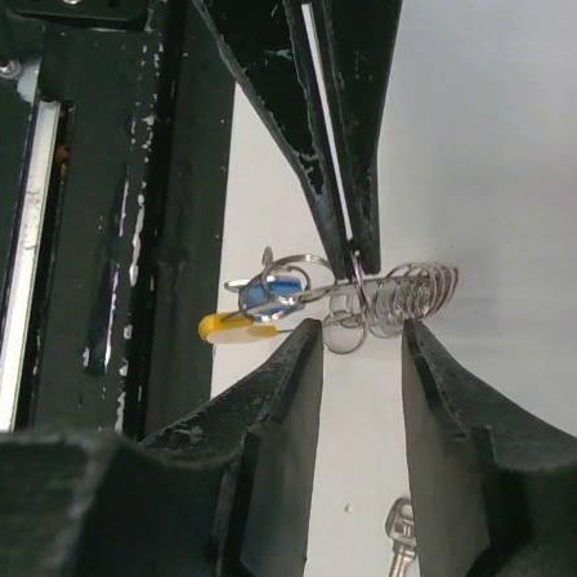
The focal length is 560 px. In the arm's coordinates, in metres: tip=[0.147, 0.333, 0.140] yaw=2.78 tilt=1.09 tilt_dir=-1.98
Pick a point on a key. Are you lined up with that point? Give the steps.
Key: at (398, 519)
Where the gripper would land if lowered vertically: (339, 355)
Offset right in the image ≈ 0.030 m
Offset up in the image ≈ -0.080 m
Image right, in the arm's axes = (cos(yaw), sin(yaw)) = (cos(2.78), sin(2.78)) = (-0.935, 0.354)
Image up, in the arm's axes = (-sin(yaw), cos(yaw)) = (-0.354, -0.935)
Move = offset right * image right + offset up * image up = 0.030 * (-0.935, 0.354) + (-0.080) * (-0.354, -0.935) = (0.000, 0.085) m
Target = tip + move = (0.147, 0.333) + (0.000, 0.085) = (0.147, 0.418) m
Distance to move = sqrt(0.000^2 + 0.085^2) = 0.085 m
Lined up (within 0.02 m)? 0.085 >= 0.02, so no
